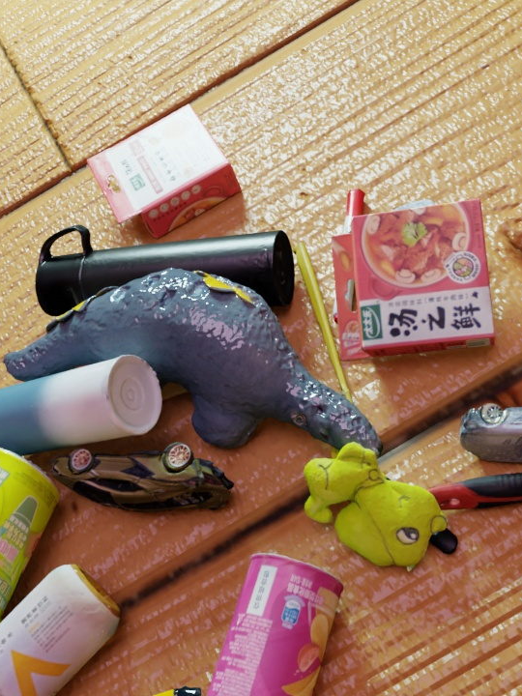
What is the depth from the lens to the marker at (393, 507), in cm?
66.9
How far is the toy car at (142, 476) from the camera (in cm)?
72.2
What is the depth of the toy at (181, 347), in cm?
74.7
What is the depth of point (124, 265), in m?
0.793
